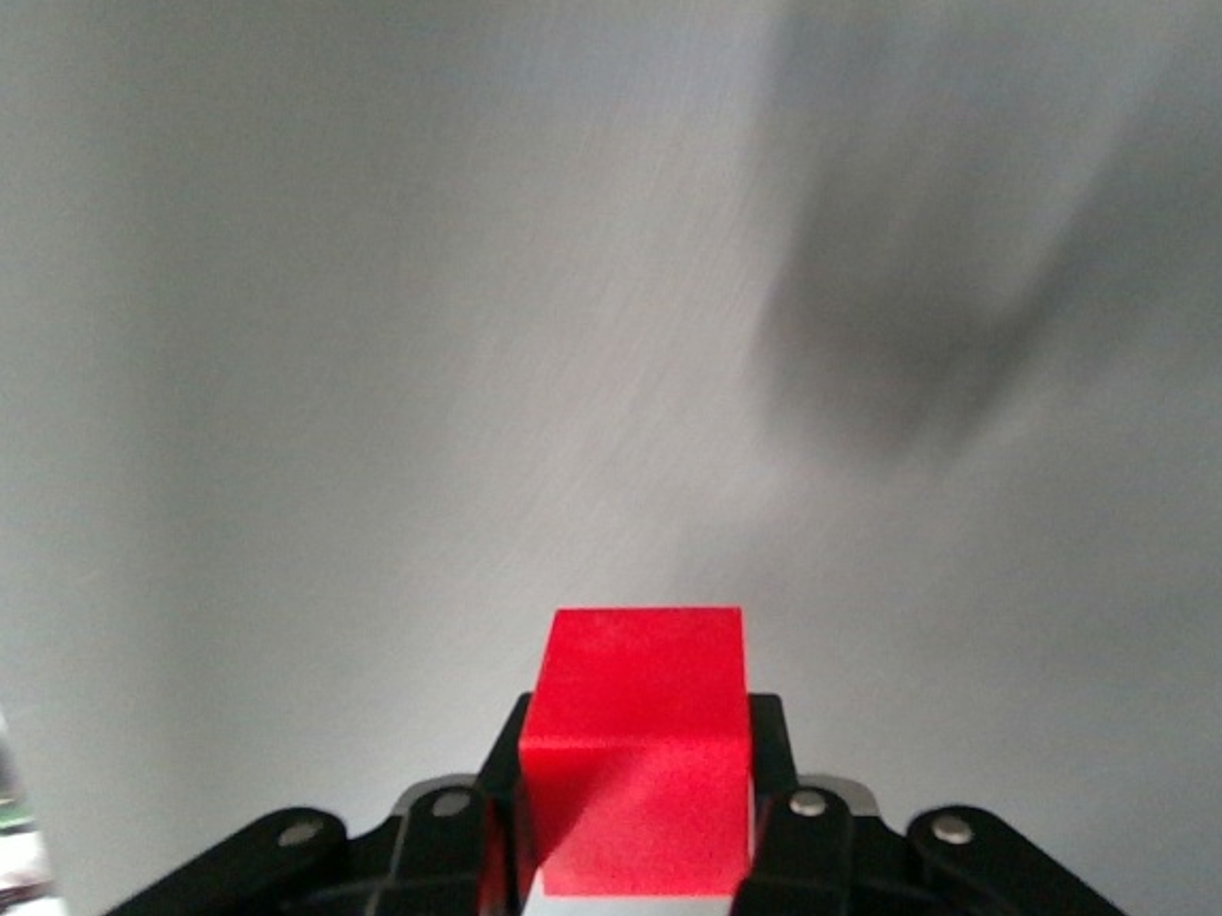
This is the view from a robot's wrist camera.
Prompt: How far does the red cube at pixel <634, 740> lie from the point of view of this shot? Roughly is fine.
Response: 0.12 m

Prompt: Determine whether the red cube at pixel <634, 740> is narrower than 0.06 m.
Response: yes

